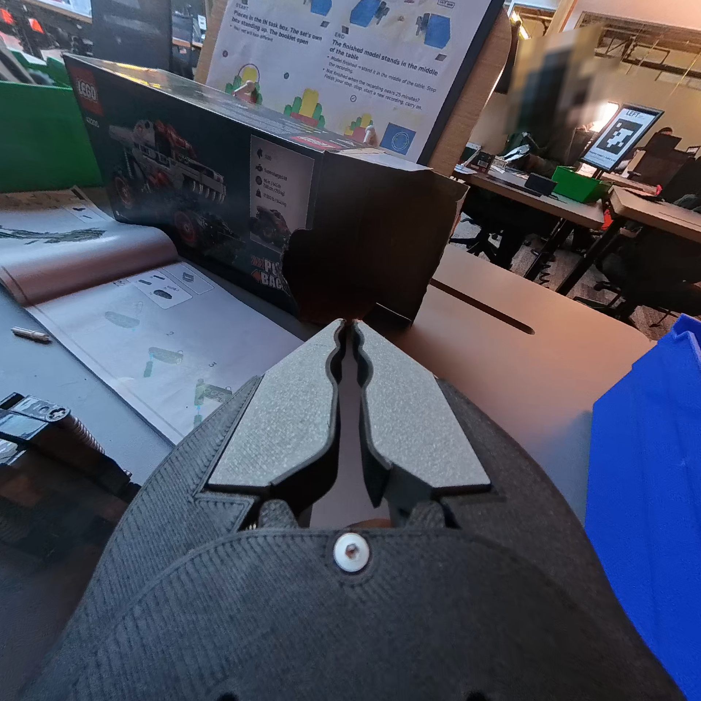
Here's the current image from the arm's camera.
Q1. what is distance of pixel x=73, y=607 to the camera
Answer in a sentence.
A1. Pixel x=73, y=607 sits about 0.12m away.

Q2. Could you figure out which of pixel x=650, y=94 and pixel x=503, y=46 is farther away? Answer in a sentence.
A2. Pixel x=650, y=94 is more distant.

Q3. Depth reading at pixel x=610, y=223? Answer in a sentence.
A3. It's 1.52m away.

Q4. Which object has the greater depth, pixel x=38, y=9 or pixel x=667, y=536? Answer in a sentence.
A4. Pixel x=38, y=9 is the farther one.

